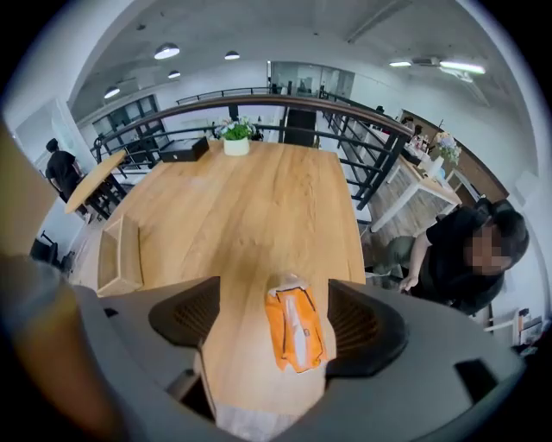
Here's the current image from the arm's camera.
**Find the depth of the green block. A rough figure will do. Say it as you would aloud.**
Green block not visible

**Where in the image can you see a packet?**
(293, 326)

